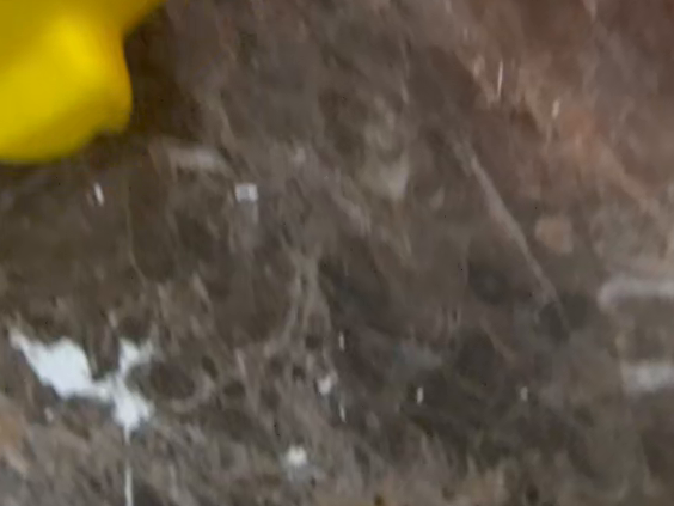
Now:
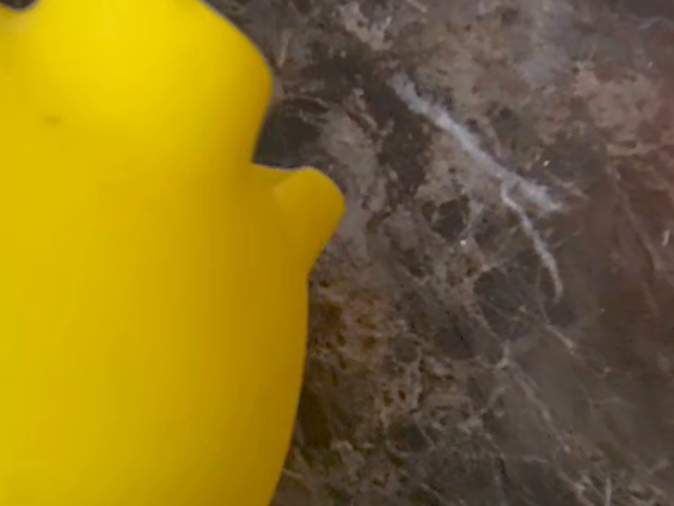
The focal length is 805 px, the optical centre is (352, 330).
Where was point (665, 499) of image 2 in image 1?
[547, 88]
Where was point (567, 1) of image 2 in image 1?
out of view
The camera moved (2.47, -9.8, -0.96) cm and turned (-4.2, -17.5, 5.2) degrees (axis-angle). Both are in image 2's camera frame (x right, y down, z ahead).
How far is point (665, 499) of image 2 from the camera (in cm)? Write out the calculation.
In image 1: (547, 88)
Lens distortion: small, but non-square pixels can throw off triangulation
Estimated depth ≈ 15.9 cm
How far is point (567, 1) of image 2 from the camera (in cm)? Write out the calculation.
In image 1: out of view, so can't triangulate
Estimated depth ≈ 18.7 cm
